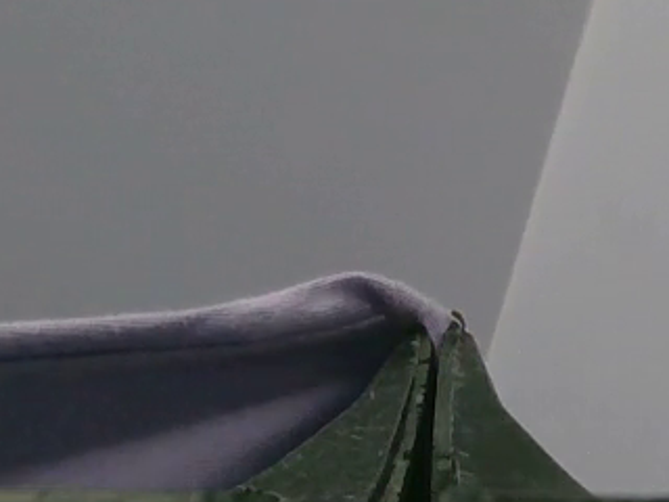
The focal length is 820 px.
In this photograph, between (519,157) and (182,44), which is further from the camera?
(519,157)

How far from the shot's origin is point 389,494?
8.0 centimetres

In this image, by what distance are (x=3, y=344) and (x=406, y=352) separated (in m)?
0.090

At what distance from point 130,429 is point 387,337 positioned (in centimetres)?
6.1

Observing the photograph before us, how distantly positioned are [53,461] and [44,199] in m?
0.635

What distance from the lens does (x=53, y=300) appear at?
2.649 ft

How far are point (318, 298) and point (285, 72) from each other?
2.123ft

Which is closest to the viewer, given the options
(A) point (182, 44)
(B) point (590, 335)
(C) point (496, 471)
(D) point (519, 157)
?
(C) point (496, 471)

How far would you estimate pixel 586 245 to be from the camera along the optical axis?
0.734 m

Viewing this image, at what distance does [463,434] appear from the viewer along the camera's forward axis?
9.5 centimetres

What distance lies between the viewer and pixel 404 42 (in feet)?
2.564

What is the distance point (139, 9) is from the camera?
0.756 metres

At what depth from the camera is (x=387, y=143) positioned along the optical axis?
0.803m

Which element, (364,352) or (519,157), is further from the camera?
(519,157)

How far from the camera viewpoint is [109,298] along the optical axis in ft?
2.665

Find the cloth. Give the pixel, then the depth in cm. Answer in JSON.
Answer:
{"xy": [57, 381], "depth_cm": 18.0}

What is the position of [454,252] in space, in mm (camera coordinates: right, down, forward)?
(124, 1, 837)

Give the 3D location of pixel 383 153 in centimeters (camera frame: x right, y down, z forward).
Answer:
(4.9, -9.5, 80.4)
